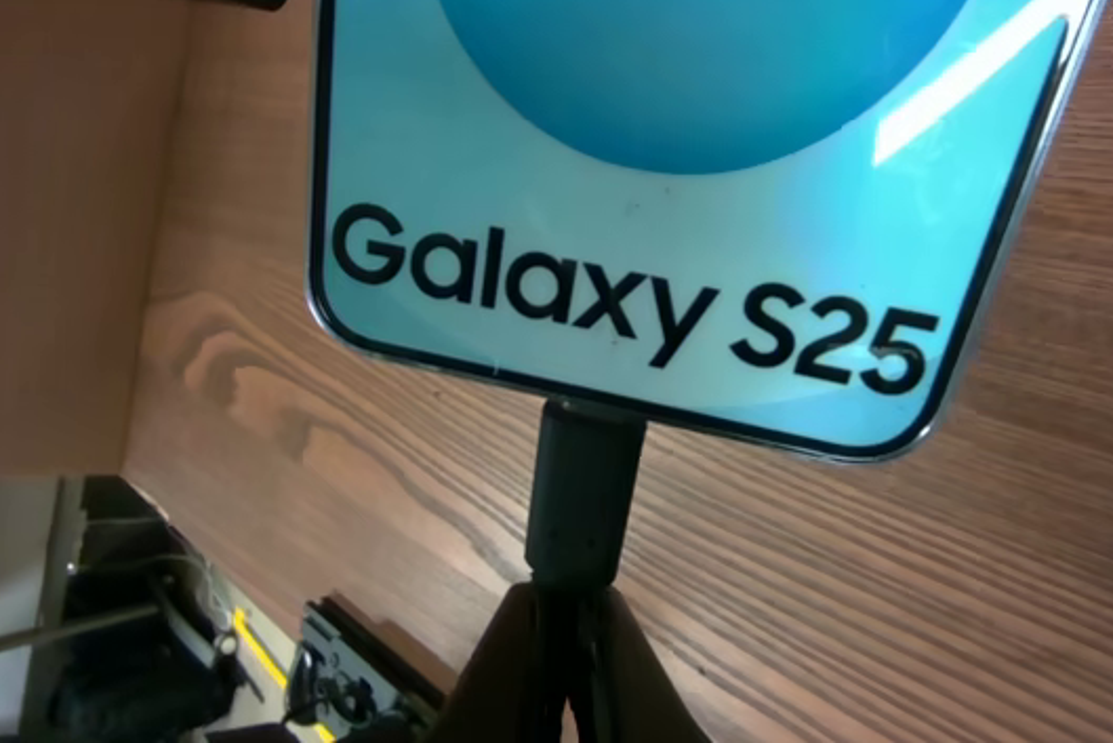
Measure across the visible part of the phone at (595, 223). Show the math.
True size ≈ 6.6 cm
Opposite edges: (310, 223), (1015, 223)
Apparent size = 1015 - 310 = 705 px
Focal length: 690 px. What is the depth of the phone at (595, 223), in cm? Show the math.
Depth = focal length × true size / apparent size = 690 × 6.6 / 705 = 6.5 cm
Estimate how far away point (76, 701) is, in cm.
241.0
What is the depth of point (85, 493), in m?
2.723
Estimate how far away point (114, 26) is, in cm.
69.3
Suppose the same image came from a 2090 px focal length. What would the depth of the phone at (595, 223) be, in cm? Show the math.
Depth = focal length × true size / apparent size = 2090 × 6.6 / 705 = 19.6 cm
